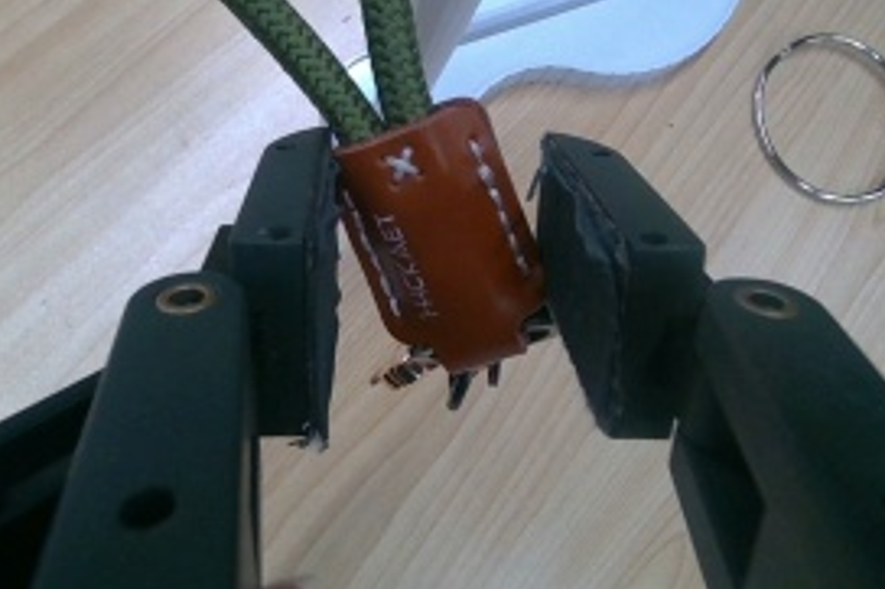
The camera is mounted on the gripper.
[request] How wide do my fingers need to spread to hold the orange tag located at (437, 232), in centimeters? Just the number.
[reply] 2.5
